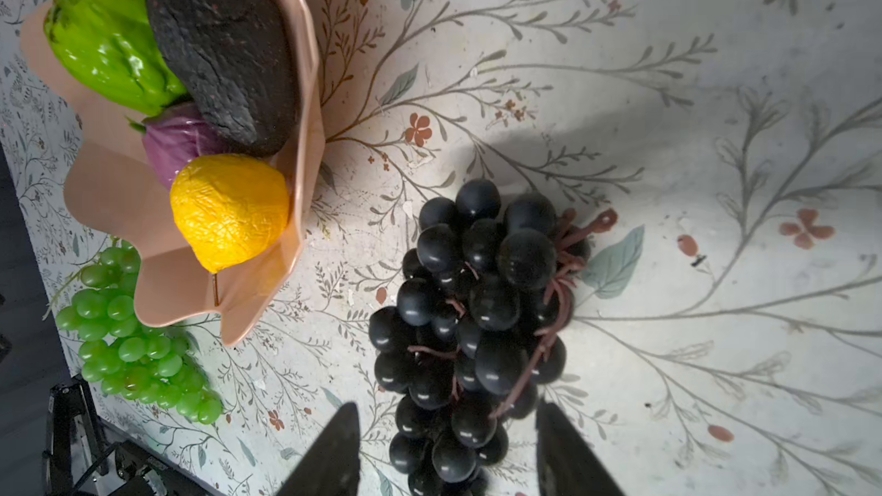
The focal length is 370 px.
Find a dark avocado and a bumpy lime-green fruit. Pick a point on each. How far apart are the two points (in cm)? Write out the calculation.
Dark avocado: pixel (218, 25), depth ≈ 16.5 cm
Bumpy lime-green fruit: pixel (97, 30), depth ≈ 17.7 cm
Gap across the image ≈ 6.6 cm
Depth gap = 17.7 - 16.5 = 1.2 cm
Distance = √(gap across the image² + depth gap²) = √(6.6² + 1.2²) = 6.7 cm
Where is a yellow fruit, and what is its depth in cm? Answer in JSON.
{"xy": [229, 197], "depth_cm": 17.1}
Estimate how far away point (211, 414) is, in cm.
33.8
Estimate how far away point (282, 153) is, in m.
0.210
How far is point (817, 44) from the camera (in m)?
0.111
